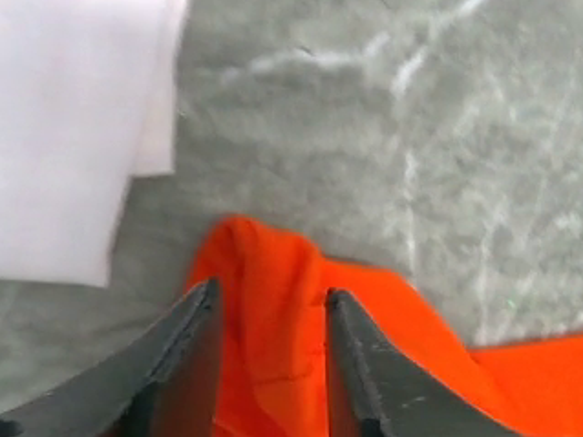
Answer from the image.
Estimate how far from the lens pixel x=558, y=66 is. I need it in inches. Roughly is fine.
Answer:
11
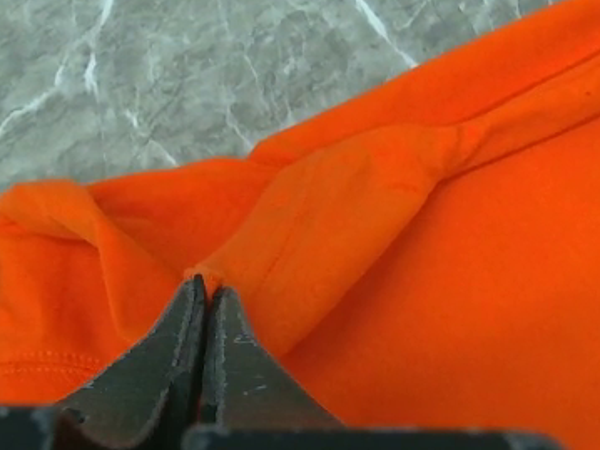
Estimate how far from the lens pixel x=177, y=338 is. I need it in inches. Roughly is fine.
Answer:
4
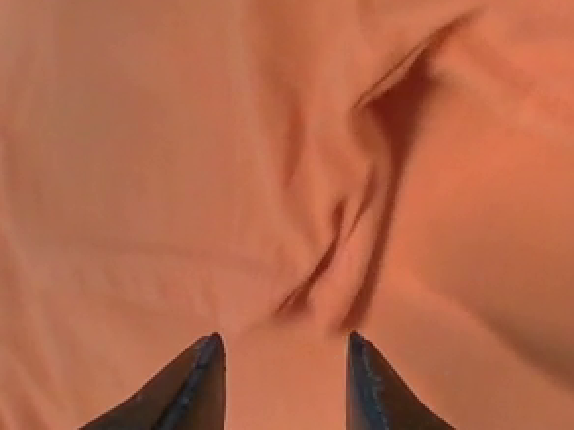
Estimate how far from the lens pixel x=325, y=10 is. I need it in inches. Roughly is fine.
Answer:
7
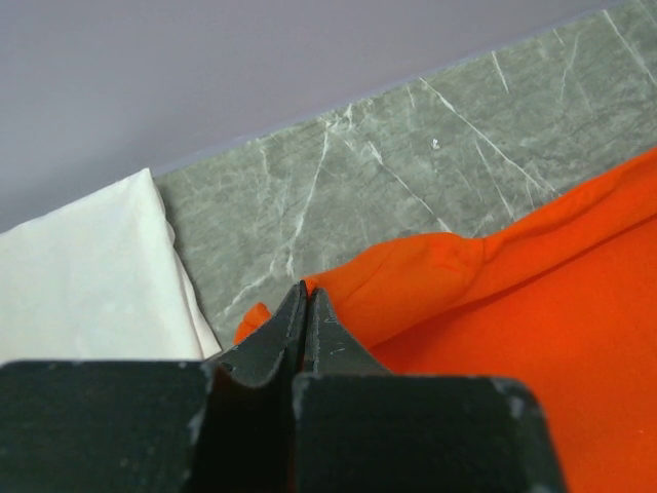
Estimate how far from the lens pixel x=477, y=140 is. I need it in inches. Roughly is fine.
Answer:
16
